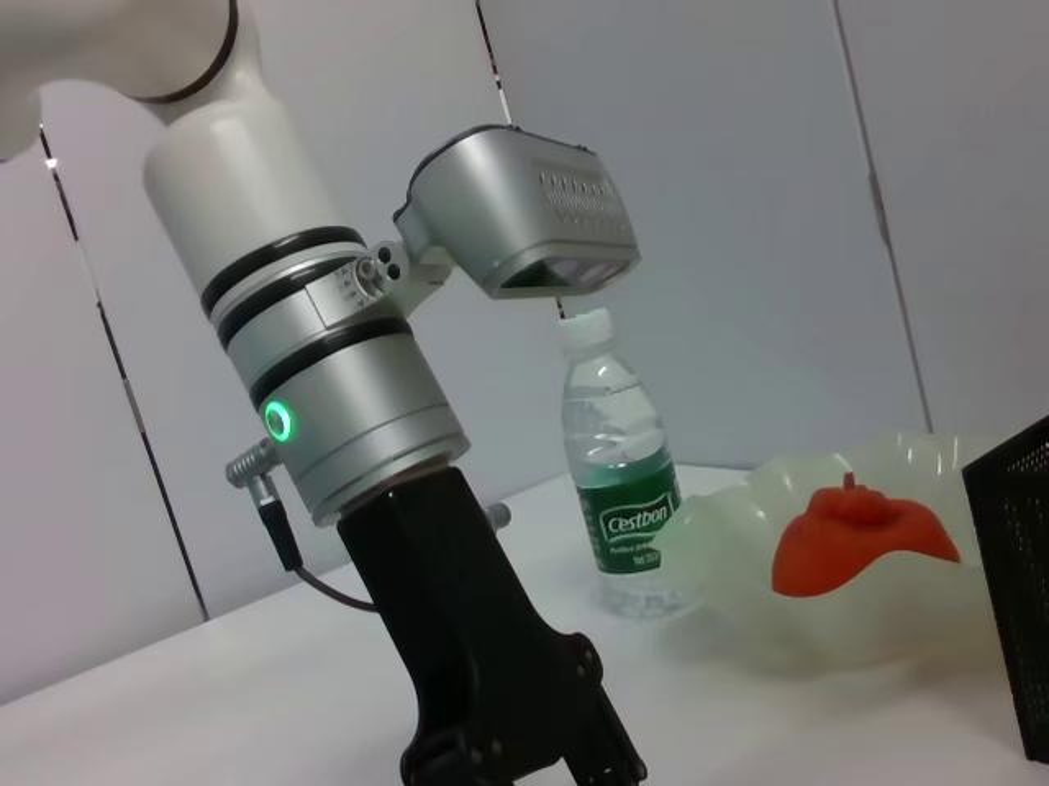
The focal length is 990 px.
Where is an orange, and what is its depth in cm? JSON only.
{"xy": [861, 531], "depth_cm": 46.8}
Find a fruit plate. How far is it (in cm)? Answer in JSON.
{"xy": [738, 542], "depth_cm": 55.8}
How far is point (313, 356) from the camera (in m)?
0.316
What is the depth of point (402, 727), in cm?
51.9
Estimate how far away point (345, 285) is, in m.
0.321
